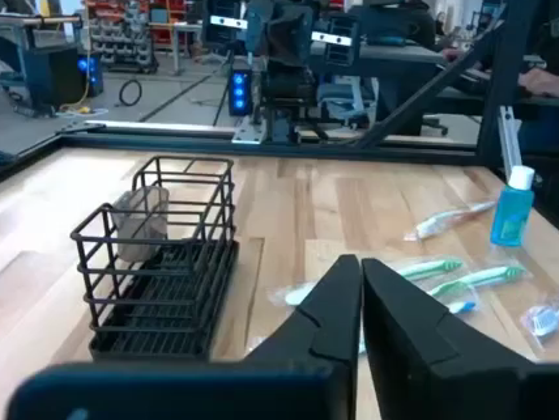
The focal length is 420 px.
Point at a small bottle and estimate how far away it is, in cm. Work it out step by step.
Pixel: (516, 195)
Edges: (504, 245), (524, 166)
Size in the image = √((524 - 504)² + (245 - 166)²) = 81 px
Actual size ≈ 9.9 cm
Distance from the camera = focal length × actual size / size in the image = 420 × 9.9 / 81 = 51.3 cm
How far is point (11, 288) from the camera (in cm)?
43.5
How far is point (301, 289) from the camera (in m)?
0.41
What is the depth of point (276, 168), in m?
0.73
